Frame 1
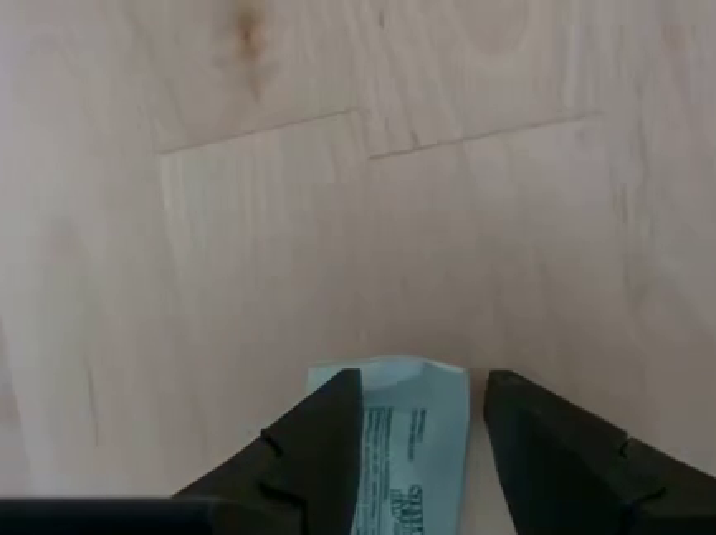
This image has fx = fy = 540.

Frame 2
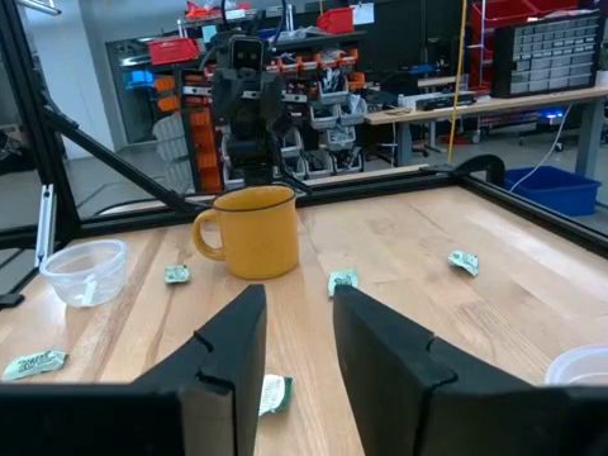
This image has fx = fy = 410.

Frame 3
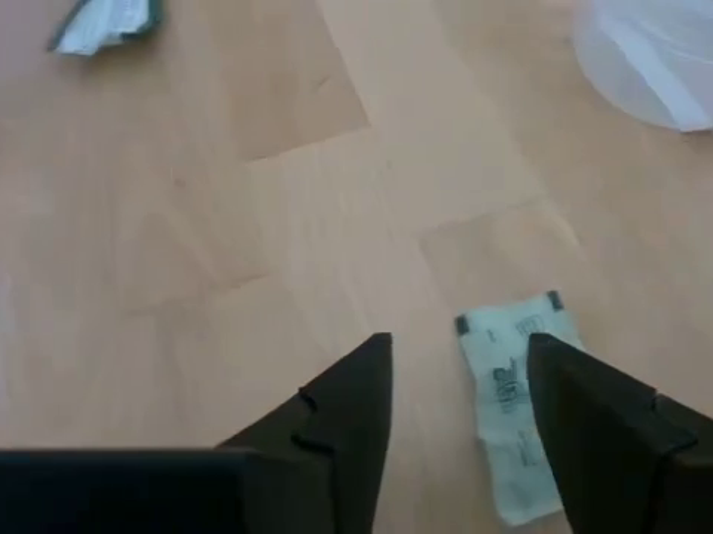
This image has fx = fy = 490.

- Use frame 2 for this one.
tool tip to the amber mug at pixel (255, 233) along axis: 14.1 inches
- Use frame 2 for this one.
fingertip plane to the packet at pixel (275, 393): 6.3 inches
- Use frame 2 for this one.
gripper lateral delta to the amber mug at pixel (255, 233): left by 0.5 inches
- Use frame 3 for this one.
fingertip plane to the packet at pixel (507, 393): 0.5 inches
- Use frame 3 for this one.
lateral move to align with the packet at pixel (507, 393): right by 0.6 inches
